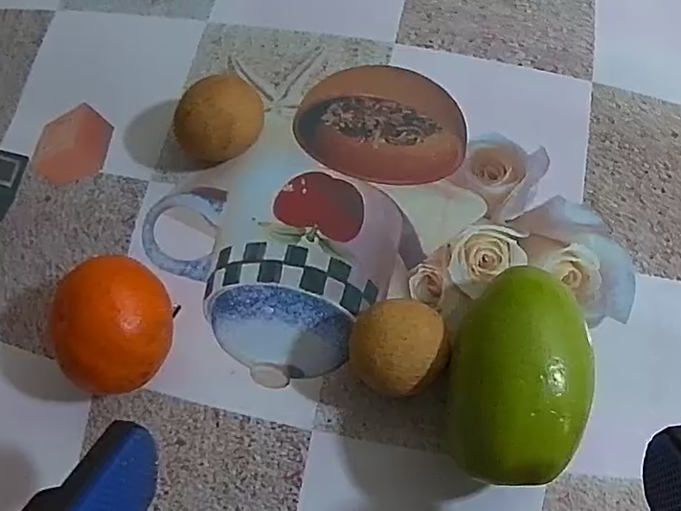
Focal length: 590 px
the green fruit at (x=520, y=375) z-depth = 128mm
dist the orange at (x=110, y=324) to the tan round fruit at (x=397, y=348) = 71mm
required jaw opening for the tan round fruit at (x=397, y=348) = 24mm
